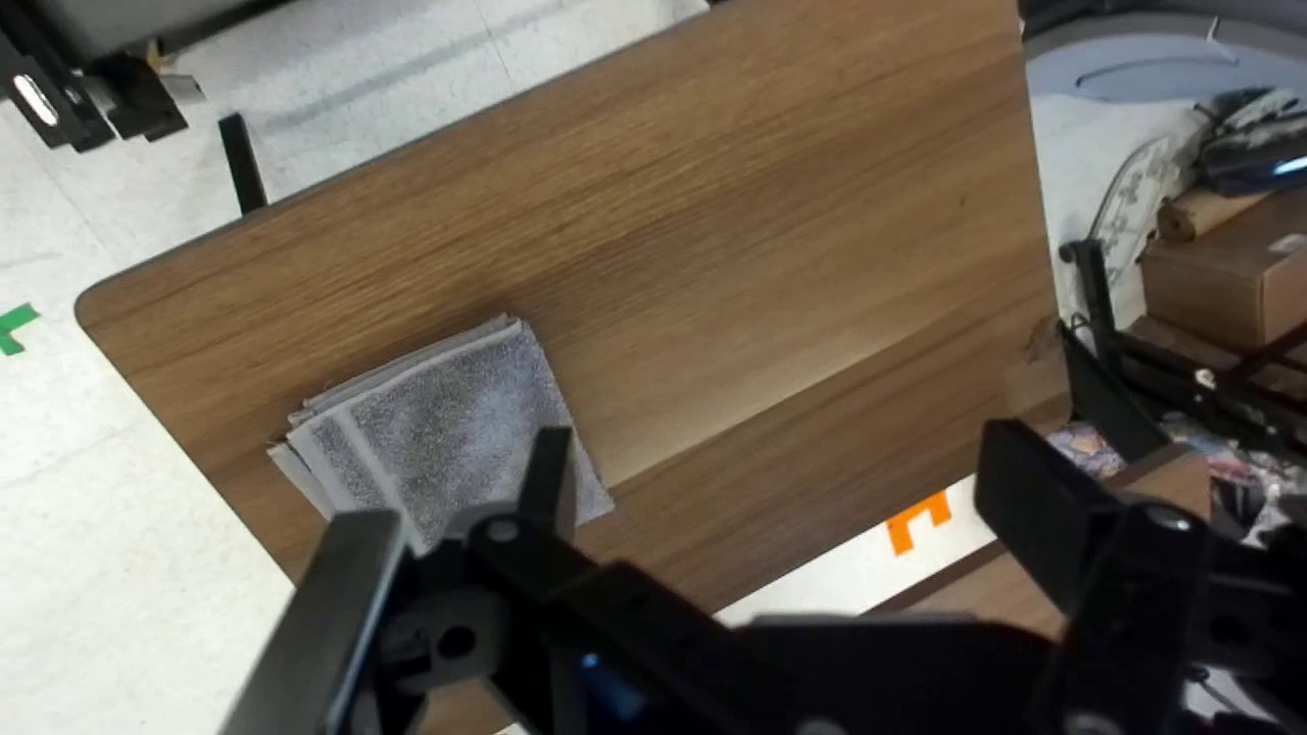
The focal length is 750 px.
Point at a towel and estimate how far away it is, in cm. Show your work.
Pixel: (448, 425)
Edges: (310, 501), (557, 387)
Size in the image = √((557 − 310)² + (501 − 387)²) = 272 px
Physical size ≈ 18.2 cm
Distance = focal length × physical size / size in the image = 750 × 18.2 / 272 = 50.2 cm
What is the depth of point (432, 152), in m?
0.447
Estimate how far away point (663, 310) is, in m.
0.528
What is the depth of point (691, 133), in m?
0.489
